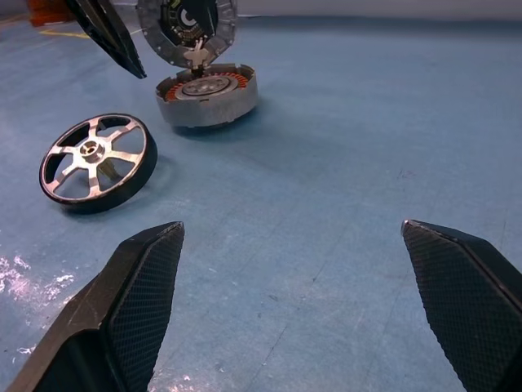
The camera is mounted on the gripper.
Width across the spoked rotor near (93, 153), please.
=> approx. 83 millimeters
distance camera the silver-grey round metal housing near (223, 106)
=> approx. 280 millimeters
